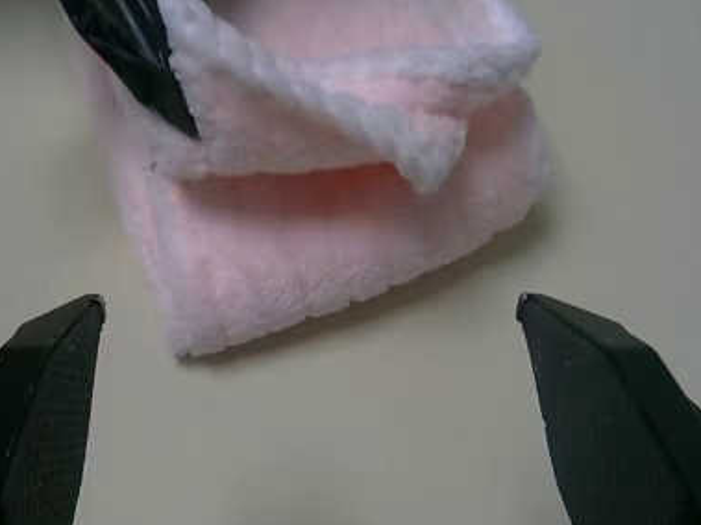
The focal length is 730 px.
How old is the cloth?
Can't tell from the photo
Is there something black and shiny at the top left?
Yes, a shiny black piece is at the top left.
Estimate, in the real 3D scene, the distance from the towel at x=337, y=187 to point x=34, y=341. Measure in inches. Return JSON.
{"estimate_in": 6.4}
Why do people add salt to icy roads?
Salt lowers the freezing point of water, which helps melt the ice.
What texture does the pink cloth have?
Soft, fuzzy pile
